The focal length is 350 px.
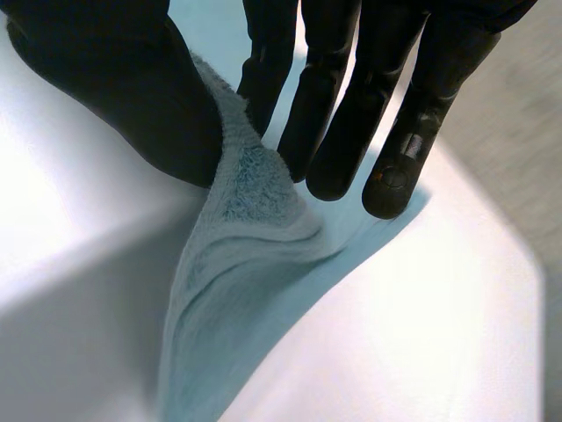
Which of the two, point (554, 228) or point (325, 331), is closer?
point (325, 331)

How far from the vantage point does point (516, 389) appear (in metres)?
0.39

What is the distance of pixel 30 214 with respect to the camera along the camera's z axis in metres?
0.19

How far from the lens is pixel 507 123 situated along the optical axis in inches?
23.56

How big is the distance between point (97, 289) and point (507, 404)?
16.70 inches

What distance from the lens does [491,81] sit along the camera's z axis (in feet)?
1.93

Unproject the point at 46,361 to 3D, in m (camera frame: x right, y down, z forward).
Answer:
(-0.113, 0.075, 0.167)

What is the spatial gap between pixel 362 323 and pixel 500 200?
50.5 centimetres

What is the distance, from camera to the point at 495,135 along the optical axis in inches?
24.23

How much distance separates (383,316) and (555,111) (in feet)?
1.63

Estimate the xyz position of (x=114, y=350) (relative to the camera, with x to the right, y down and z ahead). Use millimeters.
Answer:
(-88, 77, 185)

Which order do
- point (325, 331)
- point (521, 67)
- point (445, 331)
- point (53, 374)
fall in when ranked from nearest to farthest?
1. point (53, 374)
2. point (325, 331)
3. point (445, 331)
4. point (521, 67)

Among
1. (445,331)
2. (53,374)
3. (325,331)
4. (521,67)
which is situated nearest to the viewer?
(53,374)

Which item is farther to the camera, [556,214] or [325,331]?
[556,214]

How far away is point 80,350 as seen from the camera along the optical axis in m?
0.18

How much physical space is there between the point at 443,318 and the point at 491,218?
0.34 m

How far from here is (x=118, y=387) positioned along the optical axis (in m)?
0.18

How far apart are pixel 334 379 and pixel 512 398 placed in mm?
264

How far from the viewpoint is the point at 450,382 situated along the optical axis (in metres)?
0.33

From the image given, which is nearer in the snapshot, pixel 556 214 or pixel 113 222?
pixel 113 222

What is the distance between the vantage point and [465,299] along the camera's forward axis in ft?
1.40

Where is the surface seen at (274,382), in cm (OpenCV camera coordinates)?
(-0.2, 11.6, 23.0)

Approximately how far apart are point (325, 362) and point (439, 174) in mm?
450
